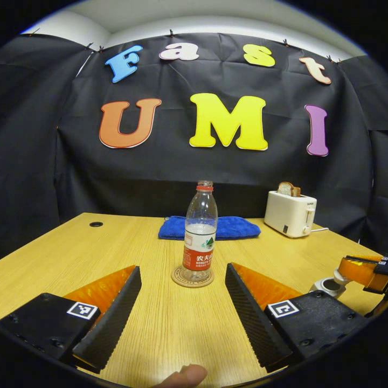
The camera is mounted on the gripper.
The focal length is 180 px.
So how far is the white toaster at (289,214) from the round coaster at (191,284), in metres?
The distance is about 0.432 metres.

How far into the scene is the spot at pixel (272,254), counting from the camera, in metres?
That's 0.419 metres.

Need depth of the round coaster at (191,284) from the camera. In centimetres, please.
29.1 centimetres from the camera.

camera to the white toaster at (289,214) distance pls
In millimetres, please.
Depth: 529 millimetres.

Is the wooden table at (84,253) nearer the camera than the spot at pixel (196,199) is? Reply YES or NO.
NO

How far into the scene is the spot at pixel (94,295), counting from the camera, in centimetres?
8.5 centimetres from the camera.

